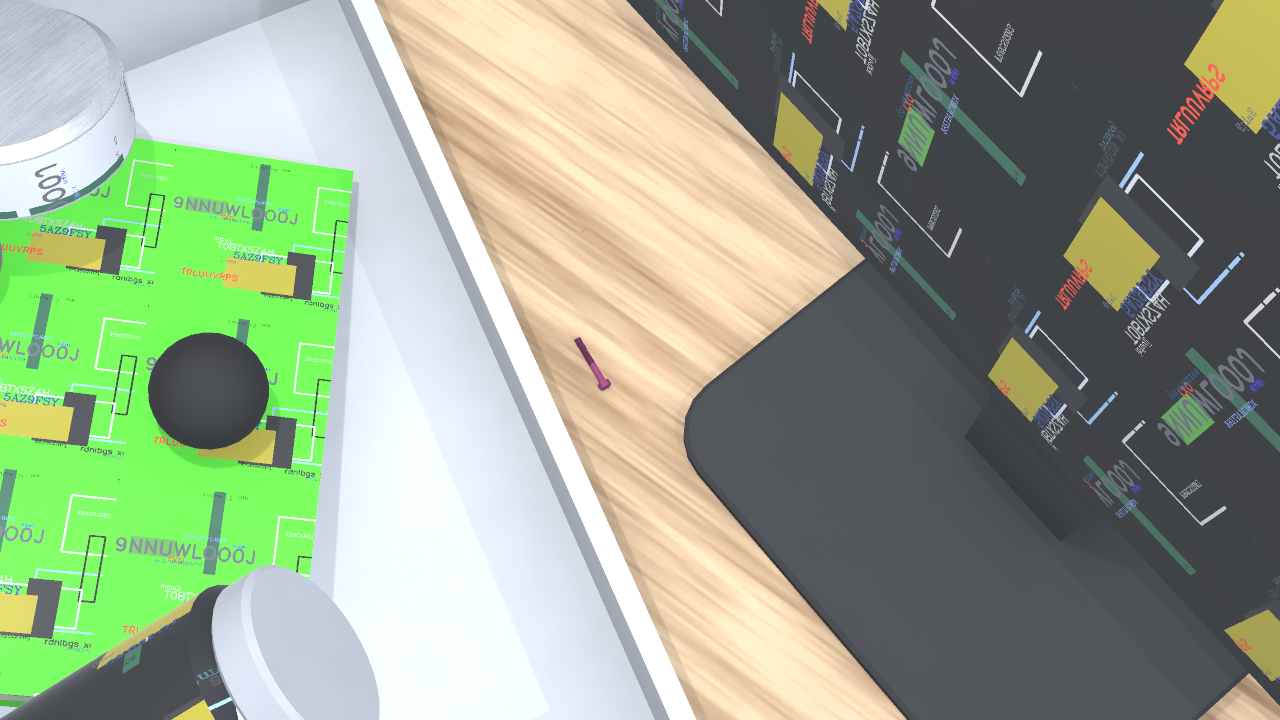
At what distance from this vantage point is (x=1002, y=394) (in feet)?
1.879

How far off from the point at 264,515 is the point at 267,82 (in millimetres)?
210

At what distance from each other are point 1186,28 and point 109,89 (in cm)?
38.8

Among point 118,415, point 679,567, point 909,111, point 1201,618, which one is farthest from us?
point 679,567

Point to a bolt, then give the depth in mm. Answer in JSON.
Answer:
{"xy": [593, 365], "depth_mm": 683}

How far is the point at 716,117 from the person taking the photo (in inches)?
28.36

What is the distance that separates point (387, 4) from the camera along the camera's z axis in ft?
2.425

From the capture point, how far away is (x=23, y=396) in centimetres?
61.4

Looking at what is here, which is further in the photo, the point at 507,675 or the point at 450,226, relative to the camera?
the point at 507,675

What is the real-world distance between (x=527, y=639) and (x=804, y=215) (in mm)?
212

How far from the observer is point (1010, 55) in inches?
16.38

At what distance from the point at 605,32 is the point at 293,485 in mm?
248

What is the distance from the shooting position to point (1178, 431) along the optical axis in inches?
18.74

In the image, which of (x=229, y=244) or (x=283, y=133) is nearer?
(x=229, y=244)

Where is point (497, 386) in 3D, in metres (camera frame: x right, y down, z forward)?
(-0.058, 0.011, 0.681)

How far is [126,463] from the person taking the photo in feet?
2.008

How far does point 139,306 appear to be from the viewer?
0.643 m

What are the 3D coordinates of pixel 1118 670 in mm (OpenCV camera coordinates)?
(182, 118, 637)
